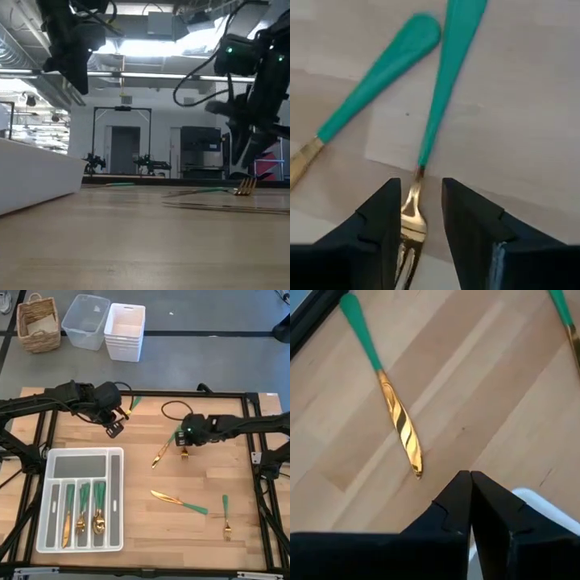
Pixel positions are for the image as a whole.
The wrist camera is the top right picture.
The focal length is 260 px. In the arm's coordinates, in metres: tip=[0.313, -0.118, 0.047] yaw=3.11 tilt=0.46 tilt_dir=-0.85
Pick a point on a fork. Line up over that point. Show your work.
Fork: pixel (426, 138)
Going straight down, the gripper lands at: (444, 172)
Offset right in the image ≈ -0.011 m
Offset up in the image ≈ 0.020 m
Image right, in the arm's axes = (cos(yaw), sin(yaw)) = (cos(3.11), sin(3.11)) = (-1.000, 0.032)
Image up, in the arm's axes = (-sin(yaw), cos(yaw)) = (-0.032, -1.000)
Move = offset right * image right + offset up * image up = -0.011 * (-1.000, 0.032) + 0.020 * (-0.032, -1.000) = (0.010, -0.020) m
New position = tip + move = (0.313, -0.118) + (0.010, -0.020) = (0.323, -0.138) m
Distance to move = sqrt(0.010^2 + (-0.020)^2) = 0.022 m
Already lined up (within 0.02 m)? 0.022 >= 0.02, so no
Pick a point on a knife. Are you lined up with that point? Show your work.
Knife: pixel (353, 104)
Going straight down, the gripper lands at: (444, 172)
Offset right in the image ≈ -0.058 m
Offset up in the image ≈ 0.041 m
Image right, in the arm's axes = (cos(yaw), sin(yaw)) = (cos(3.11), sin(3.11)) = (-1.000, 0.032)
Image up, in the arm's axes = (-sin(yaw), cos(yaw)) = (-0.032, -1.000)
Move = offset right * image right + offset up * image up = -0.058 * (-1.000, 0.032) + 0.041 * (-0.032, -1.000) = (0.057, -0.043) m
New position = tip + move = (0.313, -0.118) + (0.057, -0.043) = (0.370, -0.161) m
Distance to move = sqrt(0.057^2 + (-0.043)^2) = 0.071 m
Lined up (within 0.02 m)? 0.071 >= 0.02, so no
